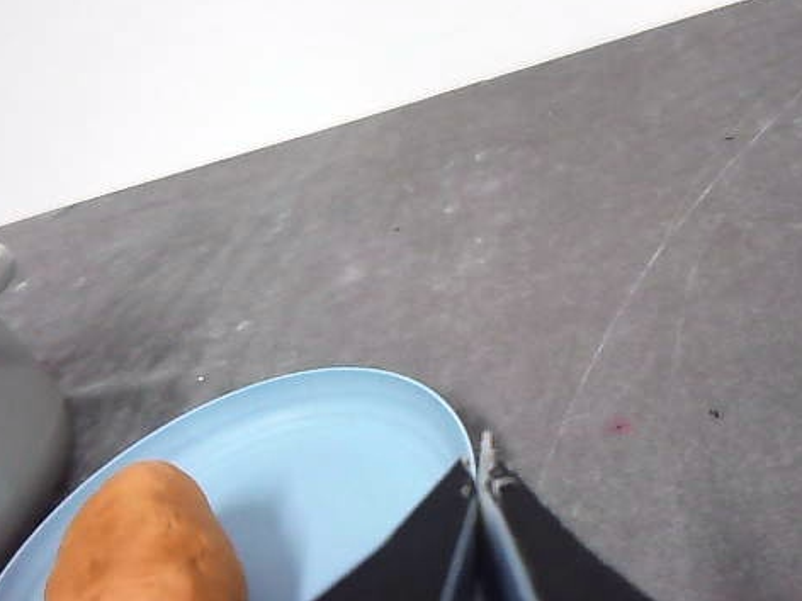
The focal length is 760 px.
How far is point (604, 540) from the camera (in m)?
0.262
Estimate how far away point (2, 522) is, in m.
0.328
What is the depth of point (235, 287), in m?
0.528
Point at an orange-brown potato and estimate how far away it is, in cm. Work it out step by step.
Location: (148, 556)
Opposite edges: (59, 552), (226, 537)
Size in pixels = √((226 - 59)² + (552 - 537)²) = 168 px
Actual size ≈ 5.5 cm
Depth = focal length × actual size / size in pixels = 760 × 5.5 / 168 = 24.9 cm
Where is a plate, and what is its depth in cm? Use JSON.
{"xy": [310, 462], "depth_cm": 33.9}
